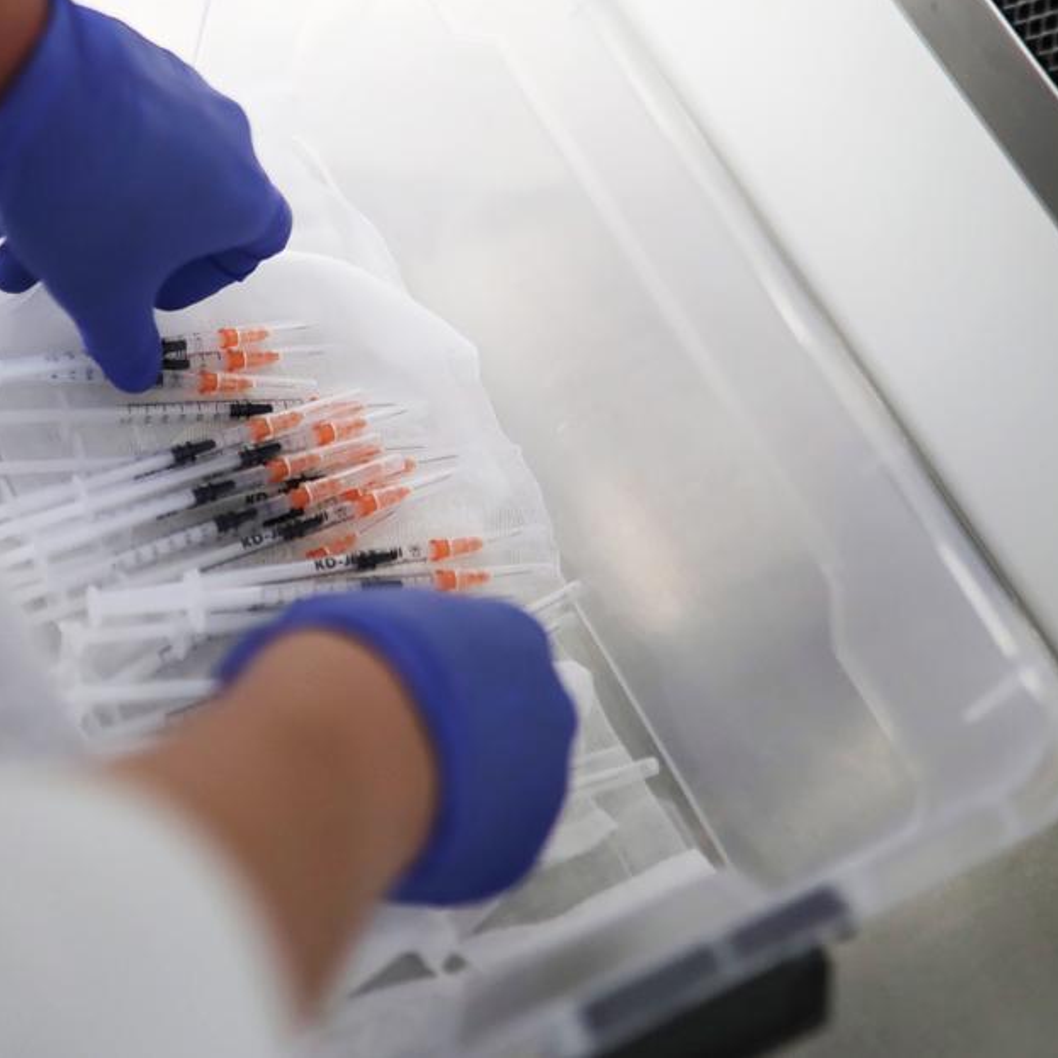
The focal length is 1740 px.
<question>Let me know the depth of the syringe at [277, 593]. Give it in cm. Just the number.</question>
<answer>59.6</answer>
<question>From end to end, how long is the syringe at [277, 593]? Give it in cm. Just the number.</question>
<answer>15.6</answer>
